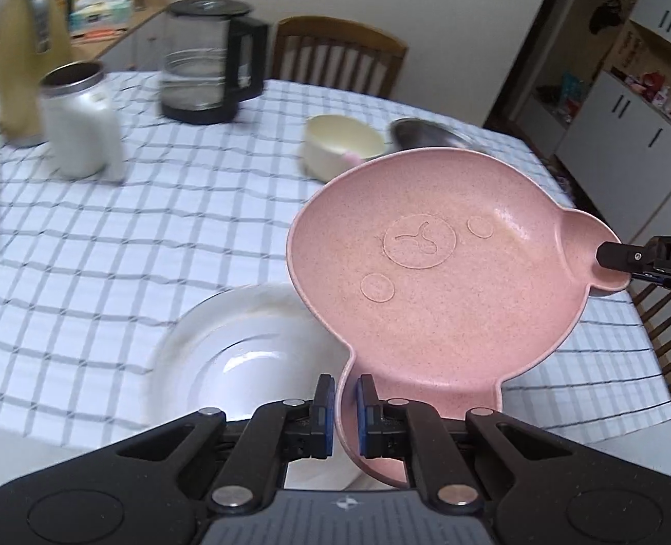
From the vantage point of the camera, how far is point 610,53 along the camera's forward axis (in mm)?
1805

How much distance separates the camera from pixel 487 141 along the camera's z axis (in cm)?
74.6

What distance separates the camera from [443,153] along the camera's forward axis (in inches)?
9.29

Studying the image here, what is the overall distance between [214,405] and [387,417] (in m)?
0.21

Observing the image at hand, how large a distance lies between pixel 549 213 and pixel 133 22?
1.11 meters

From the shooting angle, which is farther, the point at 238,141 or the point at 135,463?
the point at 238,141

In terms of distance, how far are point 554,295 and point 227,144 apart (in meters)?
0.46

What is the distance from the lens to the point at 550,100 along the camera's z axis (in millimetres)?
2571

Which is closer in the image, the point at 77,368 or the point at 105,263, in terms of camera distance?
the point at 77,368

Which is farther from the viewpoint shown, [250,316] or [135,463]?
[250,316]

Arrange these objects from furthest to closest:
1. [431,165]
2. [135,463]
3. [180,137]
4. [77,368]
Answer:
[180,137], [77,368], [431,165], [135,463]

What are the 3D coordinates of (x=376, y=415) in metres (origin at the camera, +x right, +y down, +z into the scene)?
(0.012, 0.041, 0.105)

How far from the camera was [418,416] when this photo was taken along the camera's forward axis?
0.302 feet

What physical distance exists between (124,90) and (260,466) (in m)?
0.72

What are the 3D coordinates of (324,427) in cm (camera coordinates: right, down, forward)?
(-0.3, 4.0, 9.5)

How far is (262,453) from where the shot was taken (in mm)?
72

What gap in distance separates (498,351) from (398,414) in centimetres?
11.1

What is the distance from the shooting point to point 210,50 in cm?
45.0

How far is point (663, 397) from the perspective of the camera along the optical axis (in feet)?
1.27

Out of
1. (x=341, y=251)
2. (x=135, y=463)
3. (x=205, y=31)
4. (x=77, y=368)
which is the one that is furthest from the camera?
(x=205, y=31)

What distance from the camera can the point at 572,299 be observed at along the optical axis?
0.21 metres

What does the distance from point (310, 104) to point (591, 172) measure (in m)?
2.32

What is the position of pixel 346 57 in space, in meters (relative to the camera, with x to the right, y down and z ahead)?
(0.034, -0.760, 1.206)
